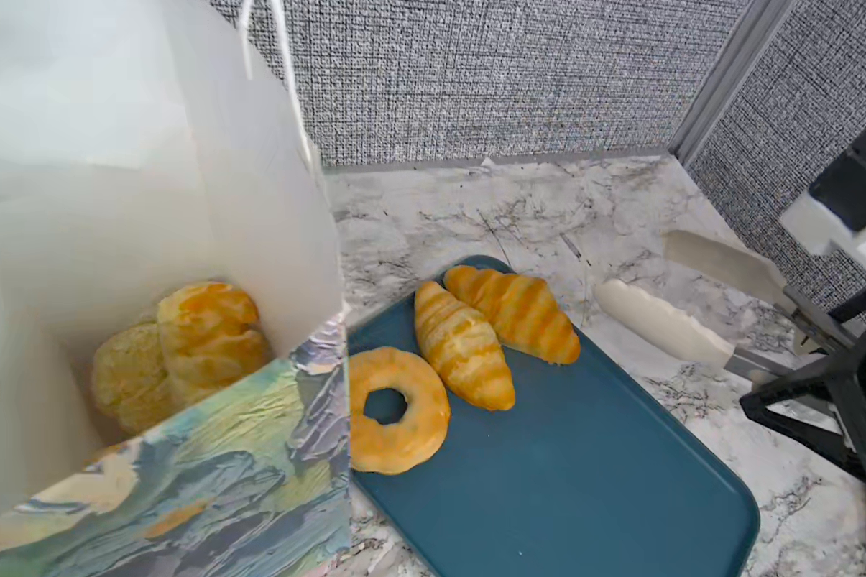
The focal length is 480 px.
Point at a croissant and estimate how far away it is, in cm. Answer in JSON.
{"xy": [458, 342], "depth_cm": 42.0}
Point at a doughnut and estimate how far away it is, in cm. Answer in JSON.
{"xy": [396, 447], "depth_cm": 37.5}
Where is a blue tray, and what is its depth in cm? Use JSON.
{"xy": [583, 524], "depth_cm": 40.7}
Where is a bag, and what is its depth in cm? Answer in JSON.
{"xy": [37, 139], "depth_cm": 23.6}
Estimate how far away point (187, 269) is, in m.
0.337
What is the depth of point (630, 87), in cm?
69.6
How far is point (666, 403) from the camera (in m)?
0.509
